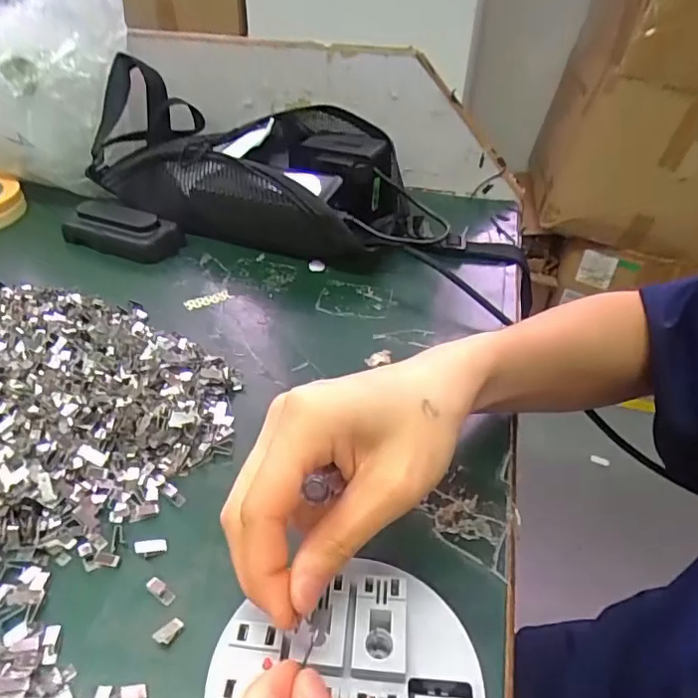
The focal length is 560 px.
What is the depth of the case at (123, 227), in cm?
49.2
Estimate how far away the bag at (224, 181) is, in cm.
51.9
